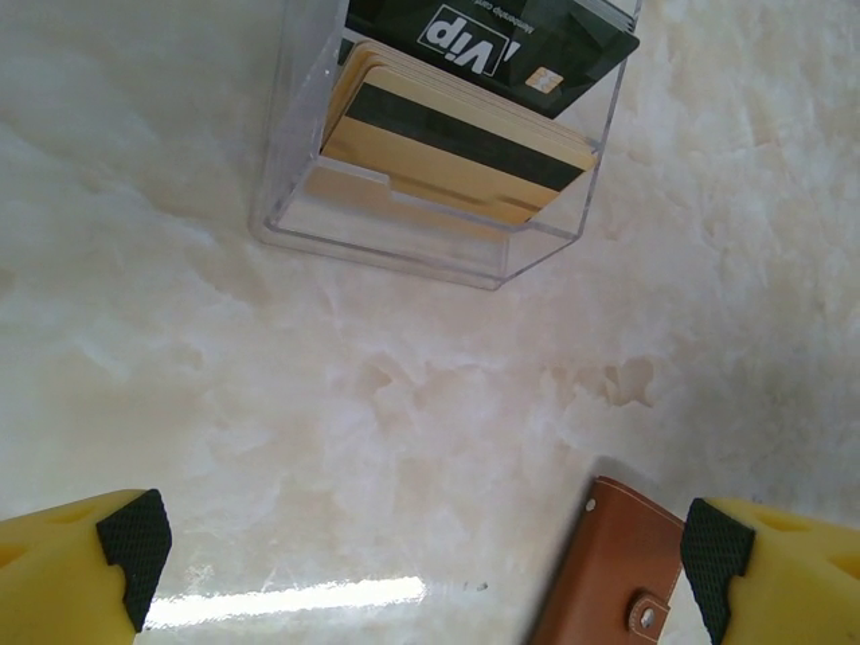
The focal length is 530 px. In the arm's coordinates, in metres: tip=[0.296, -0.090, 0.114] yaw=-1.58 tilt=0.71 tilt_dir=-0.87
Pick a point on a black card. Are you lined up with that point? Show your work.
Black card: at (565, 55)
Going straight down, the gripper lands at: (261, 423)
Error right in the picture ≈ 0.083 m
Error up in the picture ≈ 0.122 m
Picture right, in the arm's axes = (cos(yaw), sin(yaw)) = (cos(-1.58), sin(-1.58)) = (-0.009, -1.000)
Picture up, in the arm's axes = (-sin(yaw), cos(yaw)) = (1.000, -0.009)
Move = error right * picture right + error up * picture up = 0.083 * (-0.009, -1.000) + 0.122 * (1.000, -0.009) = (0.121, -0.084) m
Target = tip + move = (0.296, -0.090) + (0.121, -0.084) = (0.417, -0.174) m
Length of the move = sqrt(0.121^2 + (-0.084)^2) = 0.147 m
Lined up (within 0.02 m)? 0.147 >= 0.02, so no
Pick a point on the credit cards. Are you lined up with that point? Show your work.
Credit cards: at (464, 141)
Going straight down, the gripper lands at: (261, 423)
Error right in the picture ≈ 0.050 m
Error up in the picture ≈ 0.091 m
Picture right, in the arm's axes = (cos(yaw), sin(yaw)) = (cos(-1.58), sin(-1.58)) = (-0.009, -1.000)
Picture up, in the arm's axes = (-sin(yaw), cos(yaw)) = (1.000, -0.009)
Move = error right * picture right + error up * picture up = 0.050 * (-0.009, -1.000) + 0.091 * (1.000, -0.009) = (0.091, -0.051) m
Target = tip + move = (0.296, -0.090) + (0.091, -0.051) = (0.387, -0.141) m
Length of the move = sqrt(0.091^2 + (-0.051)^2) = 0.104 m
Lined up (within 0.02 m)? 0.104 >= 0.02, so no
